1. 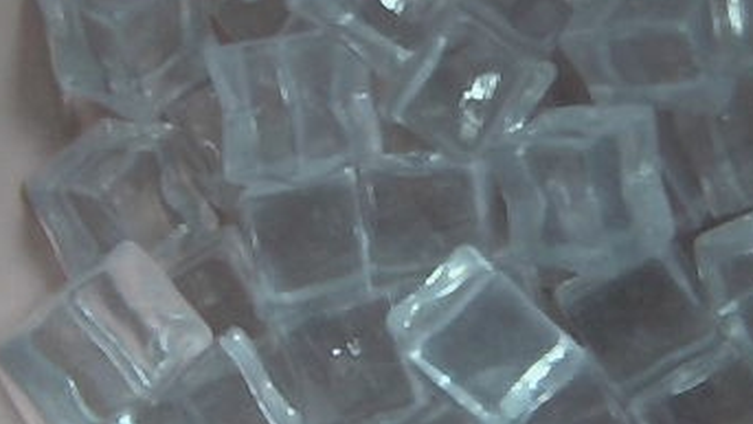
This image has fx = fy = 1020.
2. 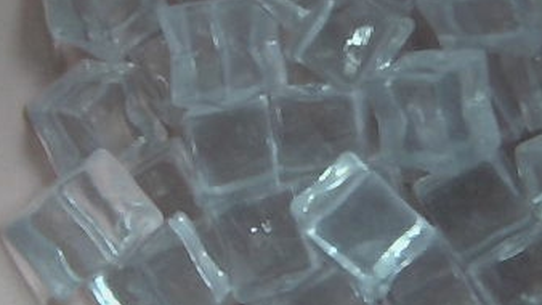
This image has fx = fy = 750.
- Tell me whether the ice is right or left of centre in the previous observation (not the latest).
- left
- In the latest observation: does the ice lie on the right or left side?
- left
